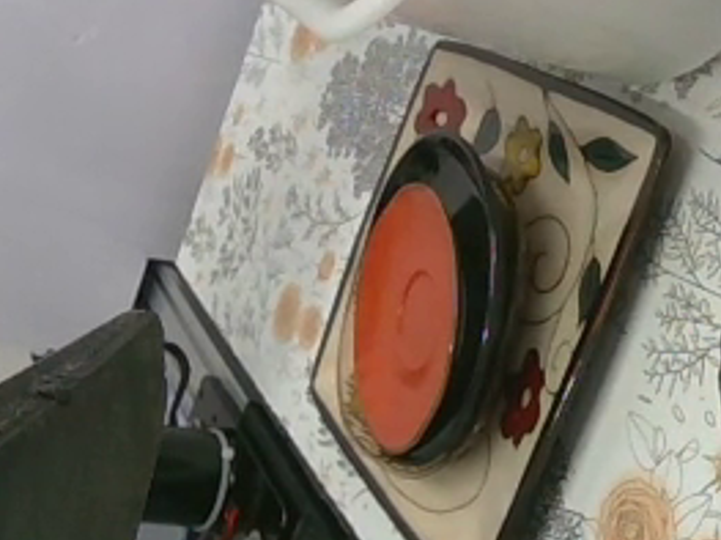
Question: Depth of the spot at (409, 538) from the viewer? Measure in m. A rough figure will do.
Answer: 0.48 meters.

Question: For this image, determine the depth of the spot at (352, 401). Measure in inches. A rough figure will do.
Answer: 22 inches.

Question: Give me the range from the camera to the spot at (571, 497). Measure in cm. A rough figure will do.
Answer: 42 centimeters.

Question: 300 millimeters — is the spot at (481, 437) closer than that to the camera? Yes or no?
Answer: No.

